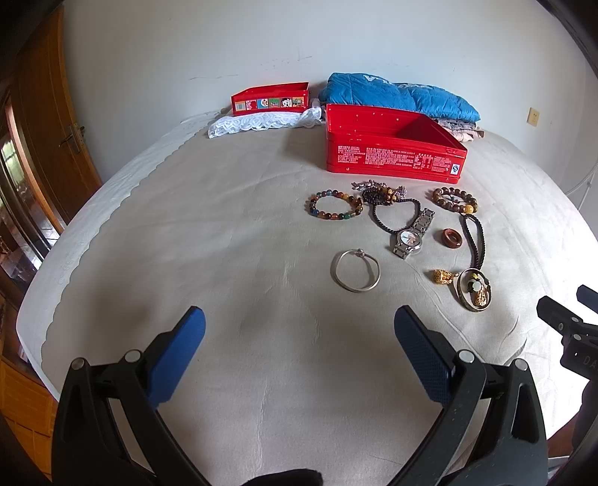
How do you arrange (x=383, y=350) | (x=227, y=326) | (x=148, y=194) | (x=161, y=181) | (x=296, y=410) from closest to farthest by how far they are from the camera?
(x=296, y=410) → (x=383, y=350) → (x=227, y=326) → (x=148, y=194) → (x=161, y=181)

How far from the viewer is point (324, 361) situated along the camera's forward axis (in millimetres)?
163

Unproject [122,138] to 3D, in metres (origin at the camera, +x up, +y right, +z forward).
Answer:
(0.580, -0.964, 0.855)

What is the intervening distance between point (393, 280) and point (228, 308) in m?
0.160

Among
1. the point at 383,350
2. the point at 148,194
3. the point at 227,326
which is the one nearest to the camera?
the point at 383,350

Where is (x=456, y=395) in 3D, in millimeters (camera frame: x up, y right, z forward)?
(-44, 46, 45)

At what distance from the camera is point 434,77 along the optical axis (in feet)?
1.943

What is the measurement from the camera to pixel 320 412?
0.135 m

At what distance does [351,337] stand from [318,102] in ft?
2.147

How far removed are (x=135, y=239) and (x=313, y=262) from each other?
0.262 meters

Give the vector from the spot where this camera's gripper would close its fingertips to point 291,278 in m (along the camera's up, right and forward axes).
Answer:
(0.004, -0.008, 0.090)

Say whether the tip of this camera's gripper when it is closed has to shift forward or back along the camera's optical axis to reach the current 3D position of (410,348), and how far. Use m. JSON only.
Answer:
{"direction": "back", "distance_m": 0.042}

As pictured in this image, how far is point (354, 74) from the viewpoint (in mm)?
558

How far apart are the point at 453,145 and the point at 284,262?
384mm

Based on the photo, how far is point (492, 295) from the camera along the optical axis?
18.3cm

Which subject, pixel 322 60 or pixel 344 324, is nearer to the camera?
pixel 344 324

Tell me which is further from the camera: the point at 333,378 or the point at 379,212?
the point at 379,212

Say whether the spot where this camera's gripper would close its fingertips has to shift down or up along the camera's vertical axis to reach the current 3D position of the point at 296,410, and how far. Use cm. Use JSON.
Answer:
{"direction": "down", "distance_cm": 8.6}

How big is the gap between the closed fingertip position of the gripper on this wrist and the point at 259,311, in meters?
0.079

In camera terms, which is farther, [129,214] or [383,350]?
[129,214]

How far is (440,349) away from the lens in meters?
0.067

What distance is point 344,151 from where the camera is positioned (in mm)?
328

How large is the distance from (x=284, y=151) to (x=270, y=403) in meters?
0.415

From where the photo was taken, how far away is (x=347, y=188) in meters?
0.323

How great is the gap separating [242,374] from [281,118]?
0.572 m

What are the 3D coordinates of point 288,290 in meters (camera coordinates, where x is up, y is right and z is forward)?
(-0.041, -0.011, 0.211)

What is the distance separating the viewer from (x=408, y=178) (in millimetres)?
343
